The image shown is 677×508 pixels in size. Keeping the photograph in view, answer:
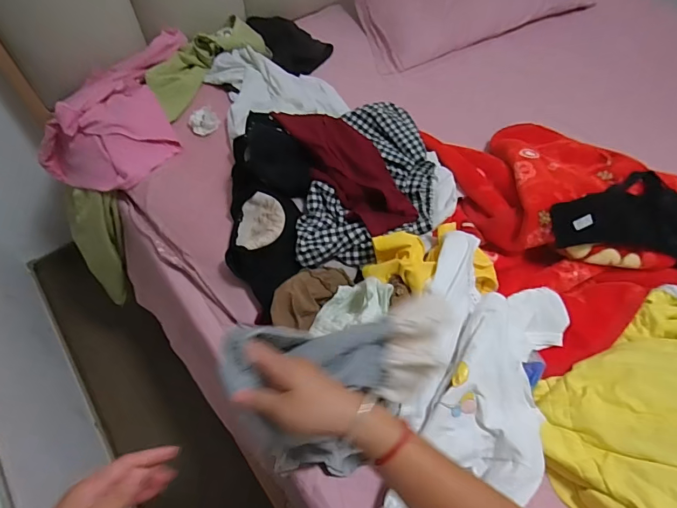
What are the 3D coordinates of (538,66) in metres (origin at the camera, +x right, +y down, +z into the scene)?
(0.571, -0.536, 1.238)

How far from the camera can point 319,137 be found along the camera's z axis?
2.525 feet

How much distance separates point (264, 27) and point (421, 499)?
1.175 m

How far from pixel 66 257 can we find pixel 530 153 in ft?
4.646

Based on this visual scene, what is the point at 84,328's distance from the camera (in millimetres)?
1327

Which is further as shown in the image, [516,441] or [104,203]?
[104,203]

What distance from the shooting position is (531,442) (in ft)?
2.047

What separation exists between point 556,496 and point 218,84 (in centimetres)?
103.3

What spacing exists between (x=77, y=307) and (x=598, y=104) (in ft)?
5.451

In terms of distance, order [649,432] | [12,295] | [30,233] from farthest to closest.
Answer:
[30,233]
[12,295]
[649,432]

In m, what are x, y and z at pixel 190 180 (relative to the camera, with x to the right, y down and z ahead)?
(-0.308, -0.153, 0.902)

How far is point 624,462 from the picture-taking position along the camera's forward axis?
61.0 cm

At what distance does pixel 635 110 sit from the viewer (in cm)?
118.0

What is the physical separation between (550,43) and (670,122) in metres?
0.379

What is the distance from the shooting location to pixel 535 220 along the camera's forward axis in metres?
0.782

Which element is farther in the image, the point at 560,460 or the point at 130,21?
the point at 130,21

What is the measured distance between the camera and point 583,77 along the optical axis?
1218 mm

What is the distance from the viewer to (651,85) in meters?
1.181

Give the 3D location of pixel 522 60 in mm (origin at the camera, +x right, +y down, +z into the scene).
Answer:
(527, -555, 1243)

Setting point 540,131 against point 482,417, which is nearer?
point 482,417

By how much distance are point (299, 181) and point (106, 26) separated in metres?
0.647

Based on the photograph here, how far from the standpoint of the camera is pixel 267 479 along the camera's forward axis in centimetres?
80.5

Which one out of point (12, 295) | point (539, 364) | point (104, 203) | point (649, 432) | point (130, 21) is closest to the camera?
point (649, 432)
